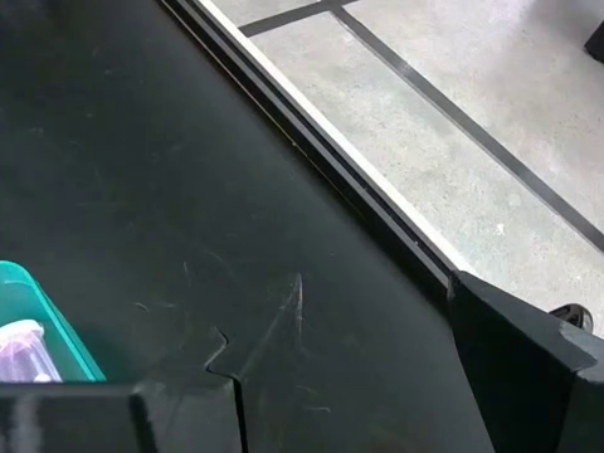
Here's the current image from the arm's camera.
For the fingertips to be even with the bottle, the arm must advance 82 mm.
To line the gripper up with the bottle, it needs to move 185 mm left.
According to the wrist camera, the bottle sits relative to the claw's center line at 82 mm down.
